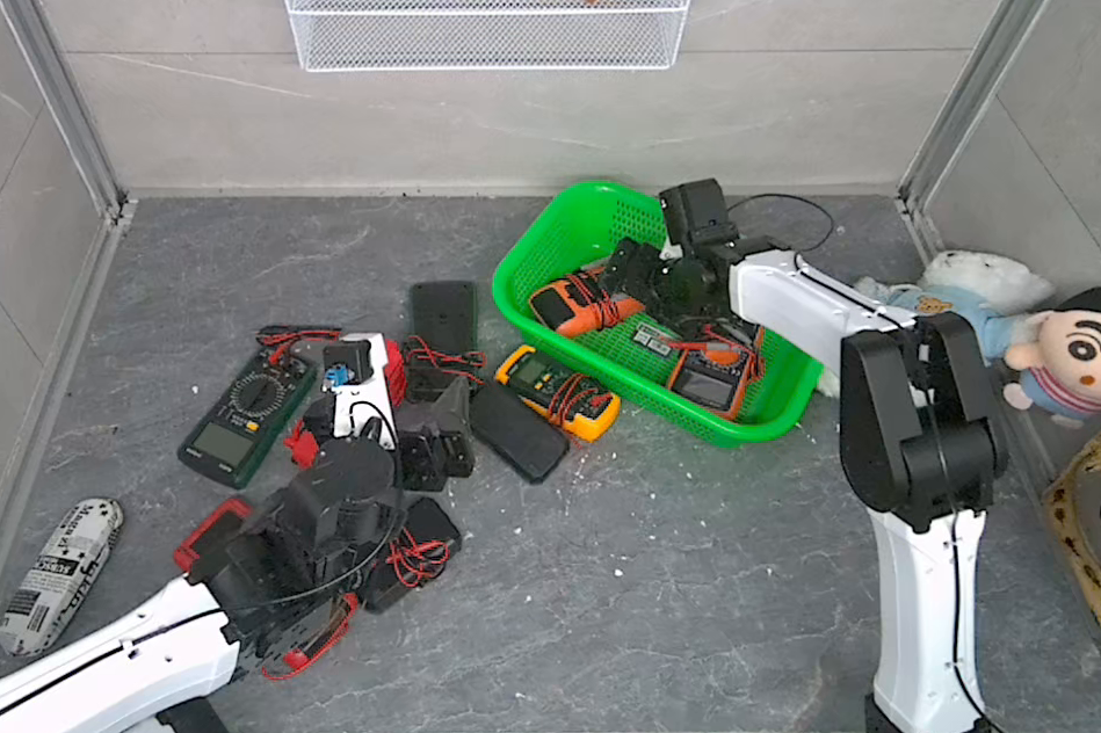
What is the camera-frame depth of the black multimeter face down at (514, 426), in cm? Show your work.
Actual size: about 12.8 cm
Edge pixels: (473, 385), (554, 466)
Size in the image = sqrt((554 - 473)^2 + (466 - 385)^2) = 115 px
Focal length: about 850 px
Distance from the camera = focal length * actual size / size in the image = 850 * 12.8 / 115 = 94.6 cm
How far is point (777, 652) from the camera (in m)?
0.833
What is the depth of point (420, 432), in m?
0.668
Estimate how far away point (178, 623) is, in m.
0.517
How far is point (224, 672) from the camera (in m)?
0.541
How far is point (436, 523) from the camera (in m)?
0.883
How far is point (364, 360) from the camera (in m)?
0.653
